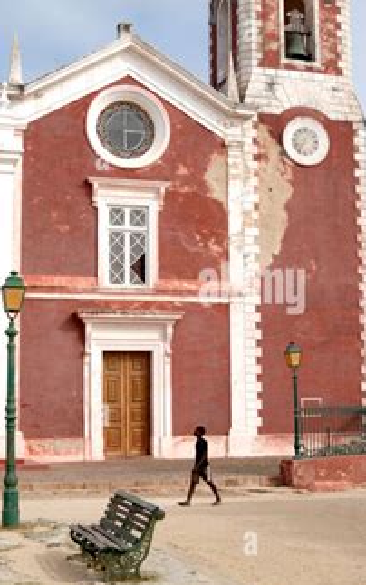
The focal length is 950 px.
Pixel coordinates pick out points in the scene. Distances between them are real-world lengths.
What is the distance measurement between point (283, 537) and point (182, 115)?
1530 centimetres

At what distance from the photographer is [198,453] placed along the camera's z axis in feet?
53.2

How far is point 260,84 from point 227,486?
11.6 meters

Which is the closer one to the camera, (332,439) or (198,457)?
(198,457)

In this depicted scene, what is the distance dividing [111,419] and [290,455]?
15.1 ft

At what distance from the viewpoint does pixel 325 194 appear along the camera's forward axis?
25.8 metres

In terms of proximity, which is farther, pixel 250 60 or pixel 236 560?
pixel 250 60

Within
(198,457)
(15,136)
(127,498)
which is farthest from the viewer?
(15,136)

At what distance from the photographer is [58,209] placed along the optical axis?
23.8m

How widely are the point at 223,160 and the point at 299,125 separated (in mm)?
2411

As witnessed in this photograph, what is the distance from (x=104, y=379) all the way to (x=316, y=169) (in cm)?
819

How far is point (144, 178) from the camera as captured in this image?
24.7 metres

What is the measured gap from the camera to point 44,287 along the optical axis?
2320 centimetres

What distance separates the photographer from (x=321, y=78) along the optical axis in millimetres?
26638

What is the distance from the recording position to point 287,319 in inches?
982

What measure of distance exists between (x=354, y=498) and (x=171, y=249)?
9.19m

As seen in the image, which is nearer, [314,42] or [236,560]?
[236,560]

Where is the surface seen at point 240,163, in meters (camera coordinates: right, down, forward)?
(1.54, -3.43, 25.49)

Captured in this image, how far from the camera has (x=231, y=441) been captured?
24.0 meters

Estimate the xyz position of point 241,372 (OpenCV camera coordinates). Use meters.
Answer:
(1.52, 2.05, 24.31)

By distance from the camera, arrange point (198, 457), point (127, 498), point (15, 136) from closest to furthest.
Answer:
point (127, 498)
point (198, 457)
point (15, 136)

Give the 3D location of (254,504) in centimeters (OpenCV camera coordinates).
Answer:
(127, 377, 1671)

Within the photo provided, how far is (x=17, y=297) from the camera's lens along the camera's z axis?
12.5 m
